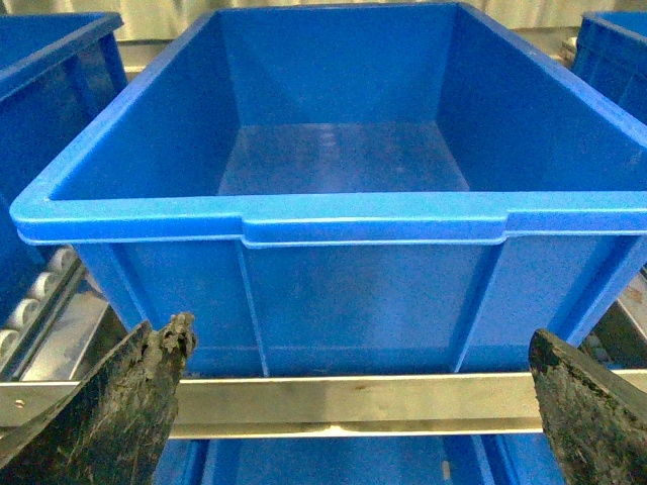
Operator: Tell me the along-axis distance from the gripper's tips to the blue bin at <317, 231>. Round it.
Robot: 8 cm.
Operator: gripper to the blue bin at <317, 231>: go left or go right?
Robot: Left.
